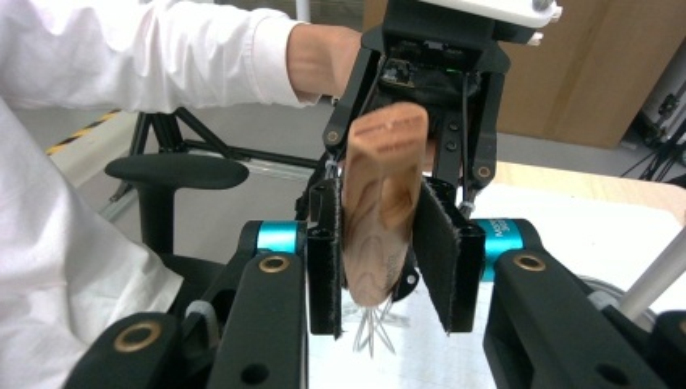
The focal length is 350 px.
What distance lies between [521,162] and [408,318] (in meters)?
1.643

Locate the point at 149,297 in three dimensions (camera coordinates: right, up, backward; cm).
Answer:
(-24.2, -12.9, -43.7)

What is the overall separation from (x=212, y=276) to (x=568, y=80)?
1.899m

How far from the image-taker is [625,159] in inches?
70.83

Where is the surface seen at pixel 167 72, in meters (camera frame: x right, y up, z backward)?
(-0.182, 0.125, -0.361)

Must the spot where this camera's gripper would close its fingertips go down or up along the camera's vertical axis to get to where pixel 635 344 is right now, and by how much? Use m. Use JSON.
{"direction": "down", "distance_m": 0.020}

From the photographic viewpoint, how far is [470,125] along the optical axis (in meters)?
0.167

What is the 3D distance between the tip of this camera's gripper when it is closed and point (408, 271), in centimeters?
4.9

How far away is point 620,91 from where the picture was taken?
1721 mm

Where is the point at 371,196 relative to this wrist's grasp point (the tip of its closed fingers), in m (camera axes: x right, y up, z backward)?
(-0.002, 0.006, 0.027)

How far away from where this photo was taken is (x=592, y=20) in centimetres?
156.6

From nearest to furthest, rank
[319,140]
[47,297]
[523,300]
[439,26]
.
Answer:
[523,300]
[439,26]
[47,297]
[319,140]

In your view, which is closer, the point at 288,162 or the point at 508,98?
the point at 288,162

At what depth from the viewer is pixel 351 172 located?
0.279ft

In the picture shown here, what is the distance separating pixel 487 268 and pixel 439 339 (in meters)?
0.308

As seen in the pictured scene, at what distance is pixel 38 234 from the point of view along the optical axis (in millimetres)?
369

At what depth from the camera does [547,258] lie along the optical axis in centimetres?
7.2

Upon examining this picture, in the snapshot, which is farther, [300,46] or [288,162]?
[288,162]

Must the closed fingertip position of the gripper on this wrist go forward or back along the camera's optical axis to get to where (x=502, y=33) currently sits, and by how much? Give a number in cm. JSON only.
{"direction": "forward", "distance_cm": 5.3}

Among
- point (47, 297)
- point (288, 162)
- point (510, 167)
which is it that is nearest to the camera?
point (47, 297)

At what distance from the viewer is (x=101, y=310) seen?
1.287ft

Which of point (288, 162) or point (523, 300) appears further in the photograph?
point (288, 162)

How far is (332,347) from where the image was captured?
343 mm

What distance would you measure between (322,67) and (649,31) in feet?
6.422

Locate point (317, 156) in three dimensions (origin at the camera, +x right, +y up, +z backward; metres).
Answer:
(-0.122, 0.179, -1.696)

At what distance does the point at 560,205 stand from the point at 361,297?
1.626ft

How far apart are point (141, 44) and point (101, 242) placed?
249 millimetres
